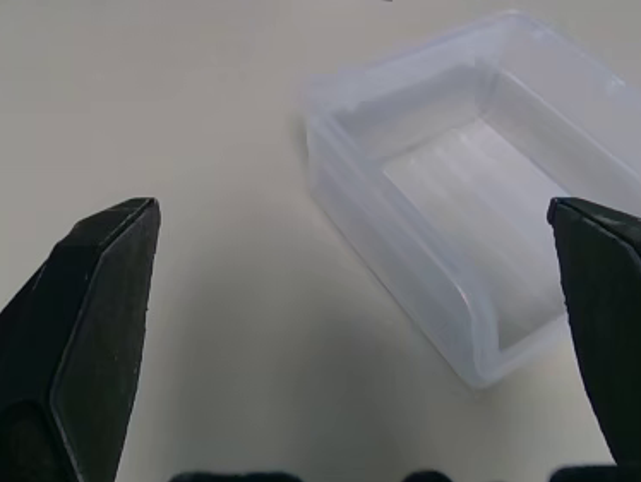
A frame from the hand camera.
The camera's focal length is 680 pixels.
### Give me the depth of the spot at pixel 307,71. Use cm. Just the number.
29.2

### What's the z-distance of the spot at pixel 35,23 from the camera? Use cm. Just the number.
30.0

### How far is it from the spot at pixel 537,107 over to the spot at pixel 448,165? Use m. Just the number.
0.052

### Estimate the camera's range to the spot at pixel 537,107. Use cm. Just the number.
27.3

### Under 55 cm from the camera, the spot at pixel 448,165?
Yes

